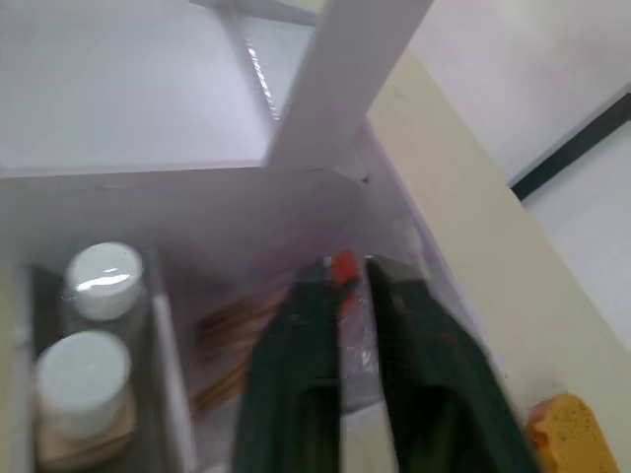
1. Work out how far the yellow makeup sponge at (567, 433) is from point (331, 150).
11.5 inches
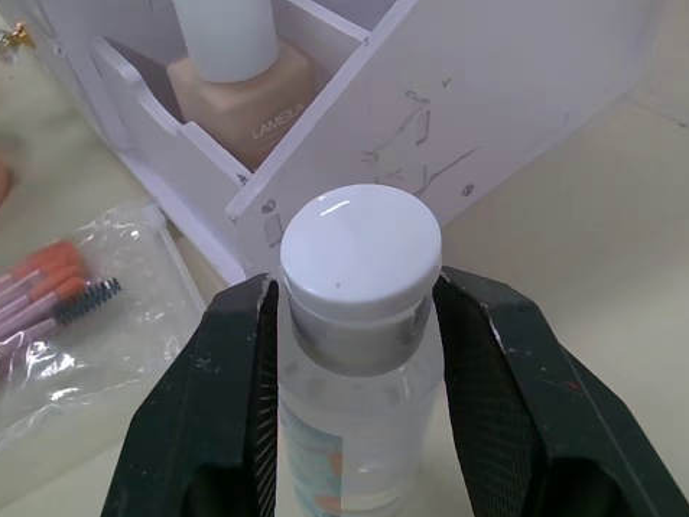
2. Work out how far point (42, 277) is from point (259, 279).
5.6 inches
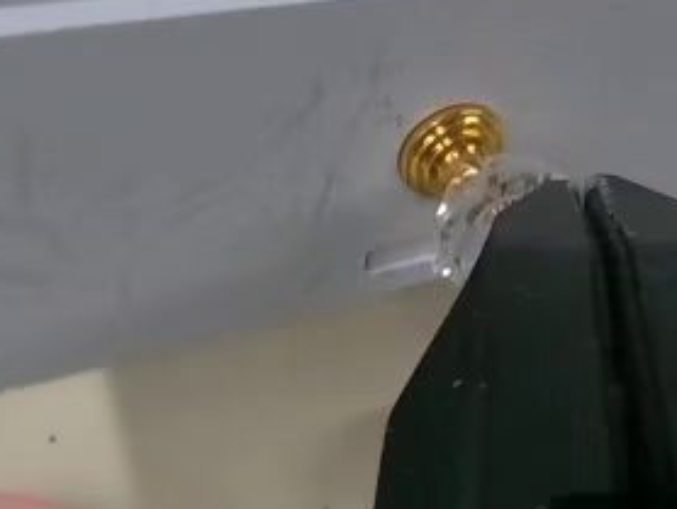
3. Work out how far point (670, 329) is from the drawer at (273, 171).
2.1 inches
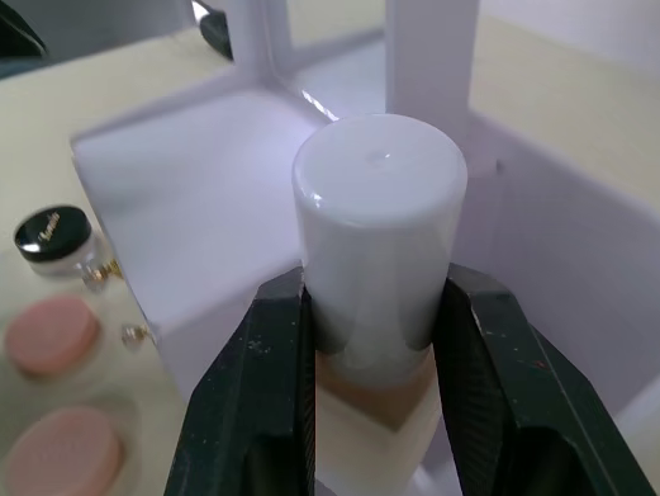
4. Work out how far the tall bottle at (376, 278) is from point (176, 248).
6.4 inches
